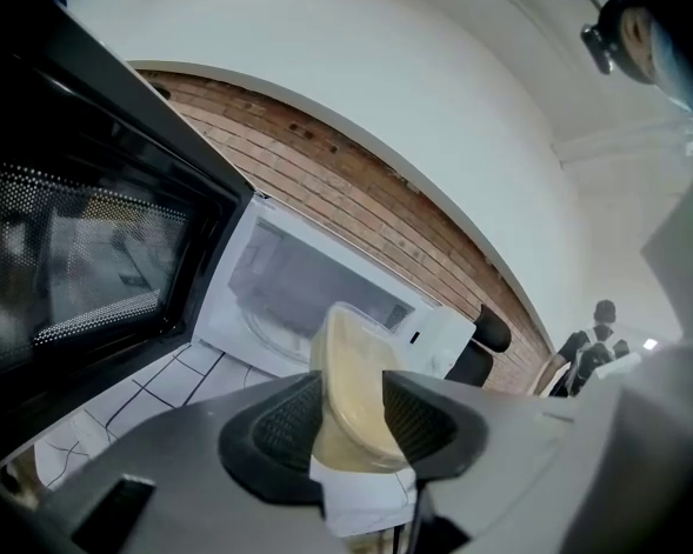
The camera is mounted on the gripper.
What is the depth value of the point at x=304, y=334 (cm)? 37.6
What's the range from the camera to the point at x=418, y=257 (cm)? 77.3
Tell me how far into the scene the point at x=461, y=169 sits, measured from the camera. (Unit: cm) 61.0
Find the distance between the point at x=234, y=227 and the camera. (Unit: cm) 19.9
Can you tell if the point at x=351, y=137 is closer to the camera than the point at x=385, y=169? Write 1 for yes and 0 for no. 1
